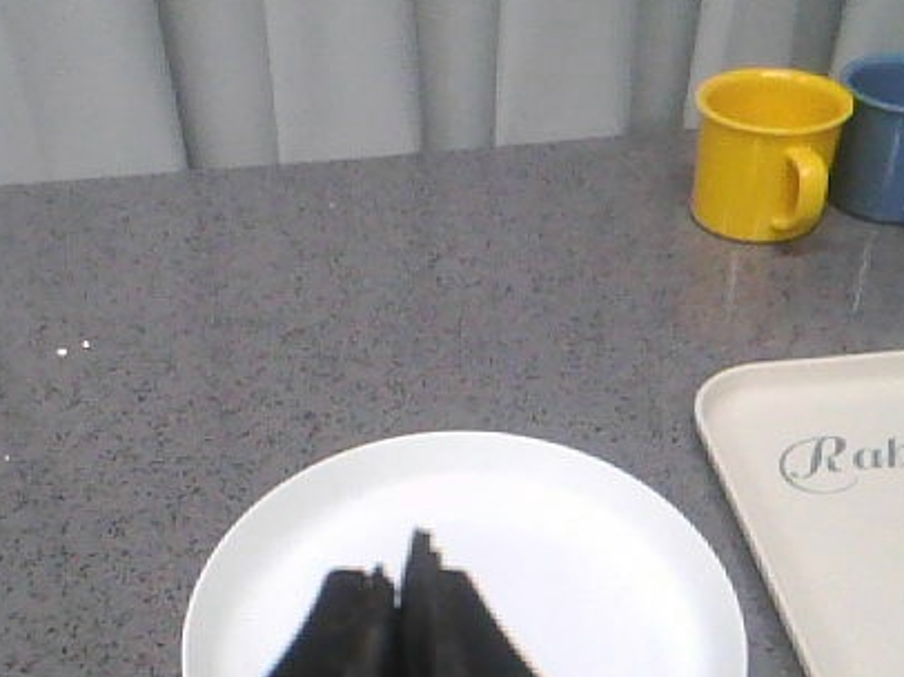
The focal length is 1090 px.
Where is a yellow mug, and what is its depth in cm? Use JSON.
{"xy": [769, 134], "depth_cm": 53.8}
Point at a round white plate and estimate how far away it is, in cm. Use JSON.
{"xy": [615, 602], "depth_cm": 39.3}
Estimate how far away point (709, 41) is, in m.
0.66
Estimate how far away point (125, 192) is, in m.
0.66
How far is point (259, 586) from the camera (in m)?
0.40
